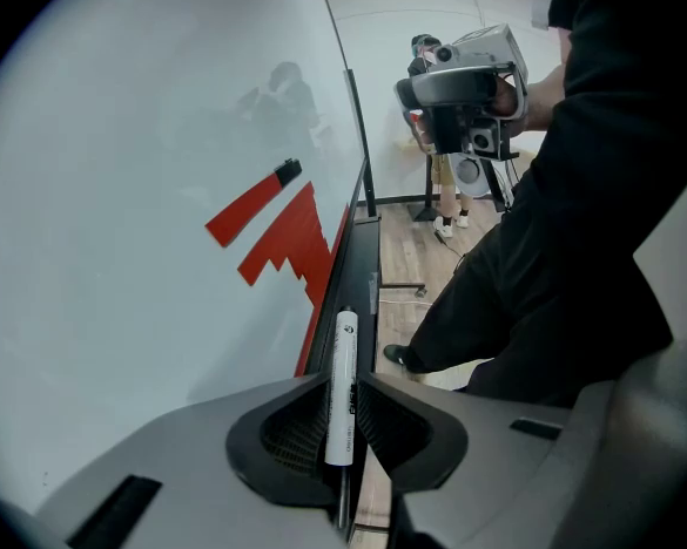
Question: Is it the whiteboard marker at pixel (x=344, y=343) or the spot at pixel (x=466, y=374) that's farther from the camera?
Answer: The spot at pixel (x=466, y=374) is further away.

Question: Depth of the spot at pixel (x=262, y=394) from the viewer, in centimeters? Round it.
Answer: Close to 7 cm.

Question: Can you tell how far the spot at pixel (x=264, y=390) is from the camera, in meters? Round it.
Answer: Roughly 0.07 m.

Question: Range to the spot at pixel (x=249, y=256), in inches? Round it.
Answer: Close to 3 in.

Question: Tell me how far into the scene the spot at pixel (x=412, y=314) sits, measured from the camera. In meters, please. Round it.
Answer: It's roughly 1.00 m from the lens.

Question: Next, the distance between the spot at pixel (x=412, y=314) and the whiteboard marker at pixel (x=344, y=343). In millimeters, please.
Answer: Around 1000 mm.

